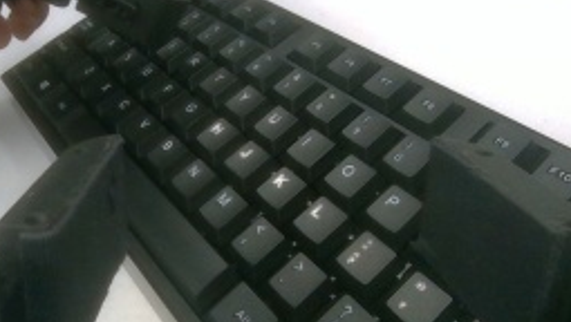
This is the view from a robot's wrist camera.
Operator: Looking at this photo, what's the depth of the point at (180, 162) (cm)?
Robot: 18.8 cm.
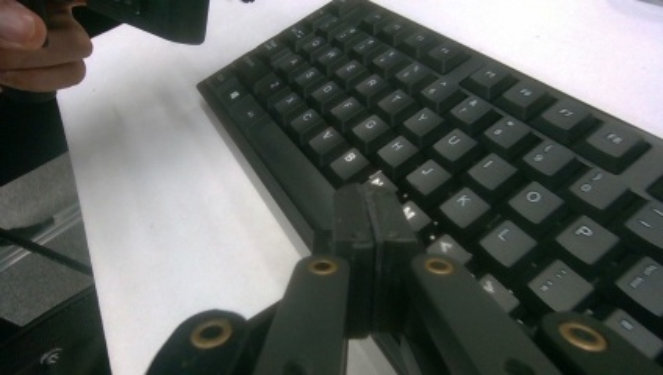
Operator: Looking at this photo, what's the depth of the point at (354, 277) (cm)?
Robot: 7.5 cm.
